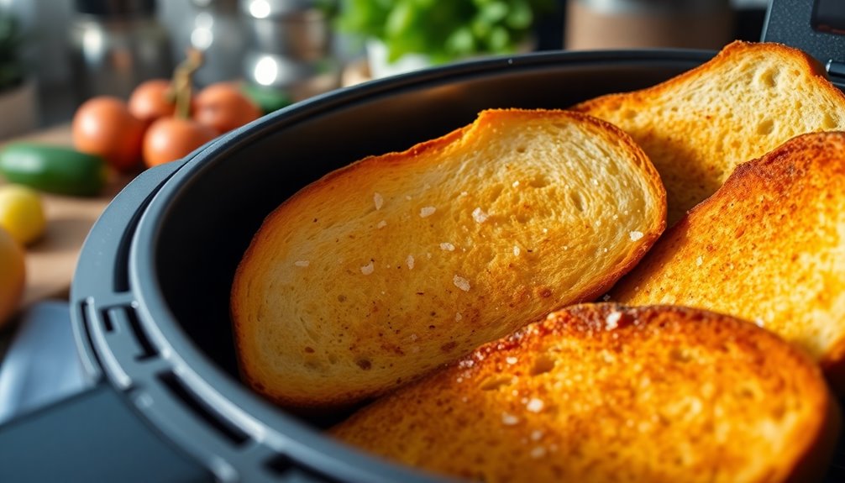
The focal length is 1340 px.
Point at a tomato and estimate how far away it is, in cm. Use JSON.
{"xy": [108, 132], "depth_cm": 91.9}
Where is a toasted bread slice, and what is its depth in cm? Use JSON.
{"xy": [437, 252], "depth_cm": 43.7}
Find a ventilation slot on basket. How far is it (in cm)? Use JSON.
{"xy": [202, 410], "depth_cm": 32.5}
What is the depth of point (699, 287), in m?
0.411
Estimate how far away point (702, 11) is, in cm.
84.5
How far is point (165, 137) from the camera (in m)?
0.895
